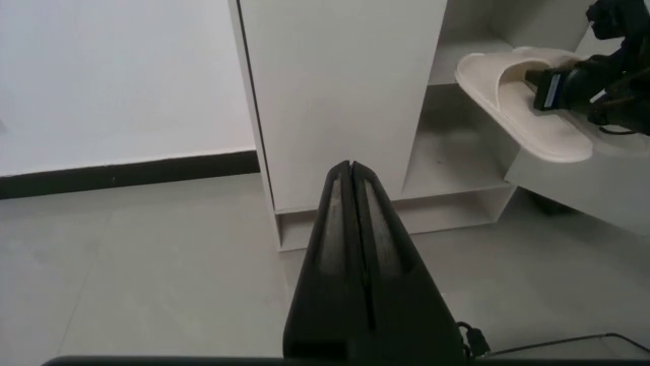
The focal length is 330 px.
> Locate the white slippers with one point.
<513, 92>
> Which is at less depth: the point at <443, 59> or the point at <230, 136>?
the point at <443, 59>
